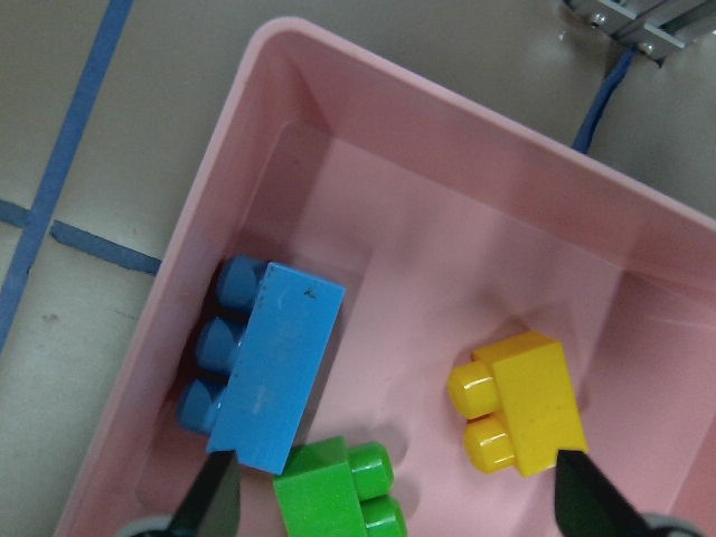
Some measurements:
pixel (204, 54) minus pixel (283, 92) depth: 4.4 centimeters
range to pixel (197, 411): 24.5 centimeters
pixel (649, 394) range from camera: 30.7 centimeters
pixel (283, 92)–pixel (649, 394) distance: 26.8 centimeters
